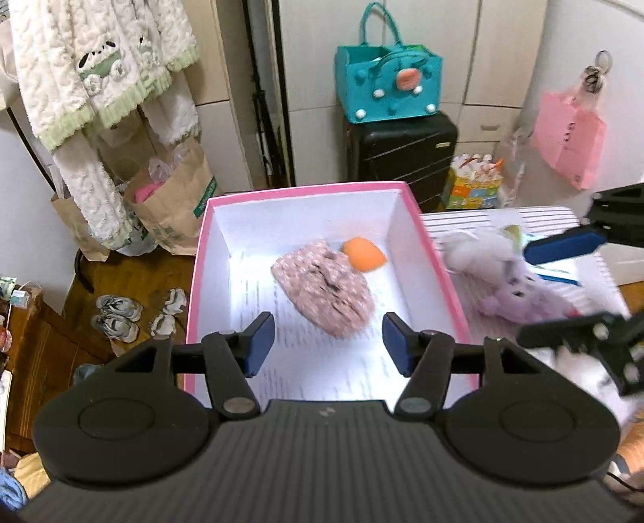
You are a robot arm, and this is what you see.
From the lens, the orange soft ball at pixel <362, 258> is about 34 centimeters away.
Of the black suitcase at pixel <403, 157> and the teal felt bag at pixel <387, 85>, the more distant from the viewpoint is the black suitcase.
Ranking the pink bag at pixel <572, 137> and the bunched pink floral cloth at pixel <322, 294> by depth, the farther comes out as the pink bag.
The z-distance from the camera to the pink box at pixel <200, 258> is 25 centimeters.
